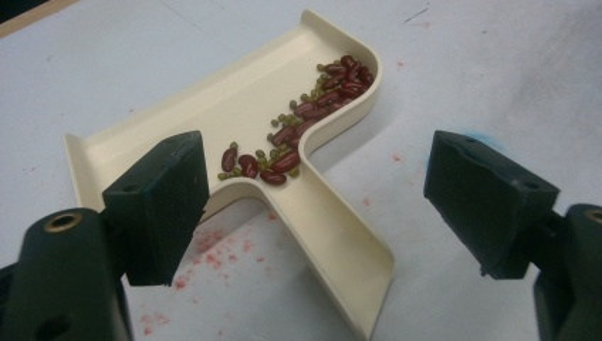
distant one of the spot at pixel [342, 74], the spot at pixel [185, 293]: the spot at pixel [342, 74]
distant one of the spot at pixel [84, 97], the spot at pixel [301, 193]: the spot at pixel [84, 97]
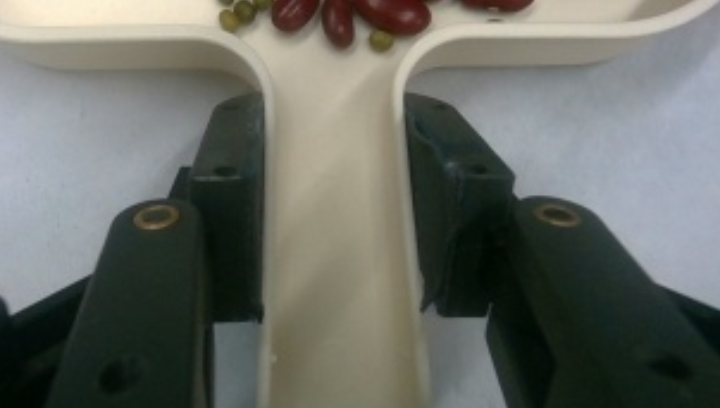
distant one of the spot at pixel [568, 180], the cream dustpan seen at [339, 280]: the spot at pixel [568, 180]
